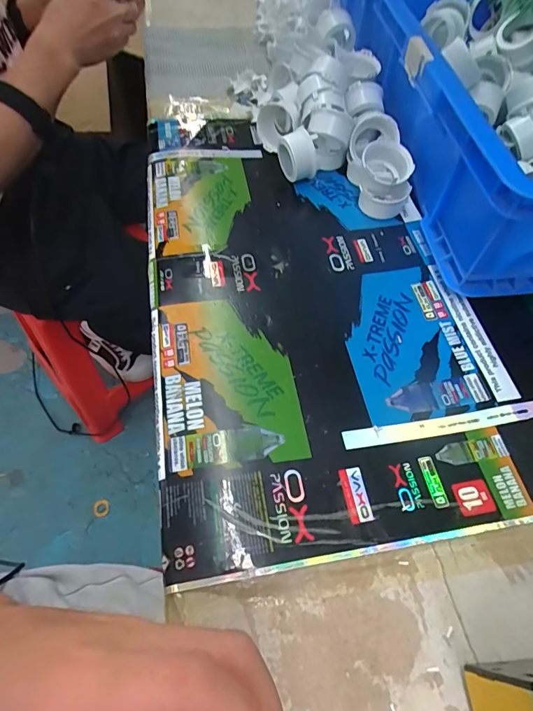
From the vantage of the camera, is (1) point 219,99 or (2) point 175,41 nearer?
(1) point 219,99

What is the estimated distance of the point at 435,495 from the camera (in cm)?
29.7

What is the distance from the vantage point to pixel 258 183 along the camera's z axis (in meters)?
0.481

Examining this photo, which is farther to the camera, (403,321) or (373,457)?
(403,321)

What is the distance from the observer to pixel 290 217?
45.5 cm

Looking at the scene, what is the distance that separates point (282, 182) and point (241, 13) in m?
0.511

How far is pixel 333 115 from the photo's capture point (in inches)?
17.31

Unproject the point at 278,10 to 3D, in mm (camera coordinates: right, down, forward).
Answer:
(18, -530, 623)

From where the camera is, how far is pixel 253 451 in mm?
300

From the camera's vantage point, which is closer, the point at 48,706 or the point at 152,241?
the point at 48,706

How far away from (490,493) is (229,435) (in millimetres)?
198

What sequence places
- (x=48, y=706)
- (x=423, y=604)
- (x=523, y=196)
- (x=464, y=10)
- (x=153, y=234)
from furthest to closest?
(x=464, y=10), (x=153, y=234), (x=523, y=196), (x=423, y=604), (x=48, y=706)

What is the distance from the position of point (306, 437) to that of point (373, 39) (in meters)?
0.537

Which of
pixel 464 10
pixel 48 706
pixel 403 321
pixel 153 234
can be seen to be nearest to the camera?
pixel 48 706

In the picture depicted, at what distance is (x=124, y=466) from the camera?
102.2 cm

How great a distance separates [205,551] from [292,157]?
40.5 centimetres

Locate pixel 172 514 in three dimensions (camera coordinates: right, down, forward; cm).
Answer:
(-6.4, 10.8, 27.7)

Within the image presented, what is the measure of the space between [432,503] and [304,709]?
0.492 feet

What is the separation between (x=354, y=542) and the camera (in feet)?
0.906

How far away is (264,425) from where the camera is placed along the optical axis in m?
0.313

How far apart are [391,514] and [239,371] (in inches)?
6.14

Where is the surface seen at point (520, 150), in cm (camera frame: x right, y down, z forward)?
(27.3, -22.1, 43.7)

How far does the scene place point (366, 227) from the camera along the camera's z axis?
444mm
